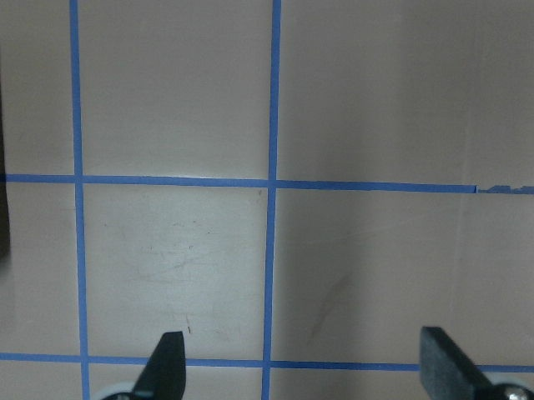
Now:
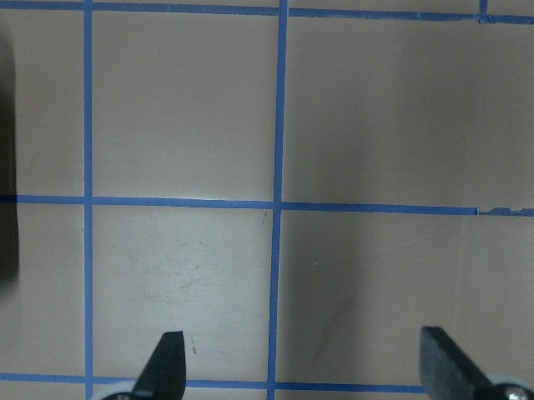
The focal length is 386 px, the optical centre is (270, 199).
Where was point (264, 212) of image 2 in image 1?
[259, 190]
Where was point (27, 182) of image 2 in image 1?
[15, 160]
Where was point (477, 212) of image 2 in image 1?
[476, 190]
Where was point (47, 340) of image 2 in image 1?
[42, 320]
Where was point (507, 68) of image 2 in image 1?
[511, 40]
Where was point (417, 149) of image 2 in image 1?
[416, 125]
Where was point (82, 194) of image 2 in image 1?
[72, 173]
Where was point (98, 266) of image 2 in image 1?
[90, 246]
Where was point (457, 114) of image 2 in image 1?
[458, 89]
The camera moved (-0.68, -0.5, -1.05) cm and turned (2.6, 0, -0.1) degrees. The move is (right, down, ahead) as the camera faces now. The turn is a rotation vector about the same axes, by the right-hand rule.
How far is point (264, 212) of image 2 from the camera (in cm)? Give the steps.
Match in image 1: (259, 190)
Lens distortion: small
Corrected for the turn = (259, 190) rotated by (-2.6, 0, 0.1) degrees = (259, 207)
Disparity in x = 259 - 264 = -5 px, too small to triangulate
Estimated depth ≈ 48.7 cm
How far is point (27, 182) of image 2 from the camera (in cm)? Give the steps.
Match in image 1: (15, 160)
Lens distortion: small
Corrected for the turn = (15, 160) rotated by (-2.6, 0, 0.1) degrees = (16, 177)
Disparity in x = 16 - 27 = -11 px
Pixels from centre = 16 - 270 = -254 px
Depth = (focal length × move right - pixels from centre × move ahead) / disparity = (386 × (-0.68) - (-254) × (-1.05)) / (-11) = (-262.48 - 266.7) / (-11) = -529.18 / (-11) = 48.1 cm
